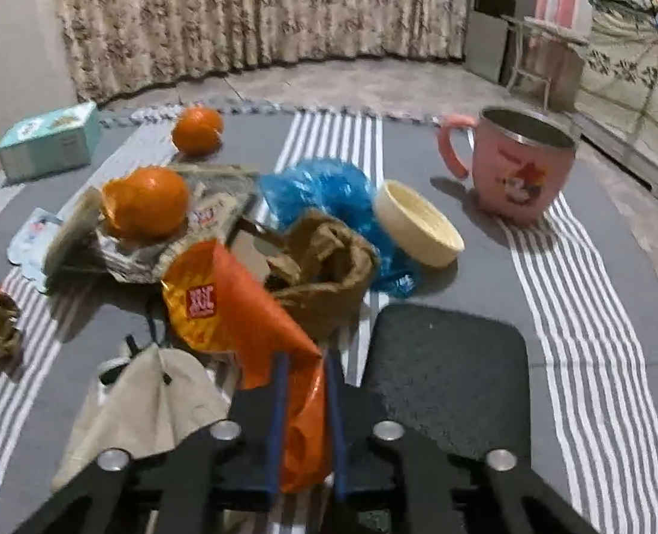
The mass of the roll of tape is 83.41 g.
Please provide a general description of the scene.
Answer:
A gripper reaches over a striped cloth on which assorted items are gathered, including orange fruits, crumpled packaging, a roll of tape and a mug. A small box stands towards the left, and a patterned curtain hangs in the background.
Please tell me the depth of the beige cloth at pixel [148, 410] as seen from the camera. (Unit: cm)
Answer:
12.3 centimeters
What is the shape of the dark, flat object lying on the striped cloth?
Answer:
It is a rectangle with rounded corners.
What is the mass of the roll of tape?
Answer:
The mass of the roll of tape is 83.41 g.
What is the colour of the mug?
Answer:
Pink.
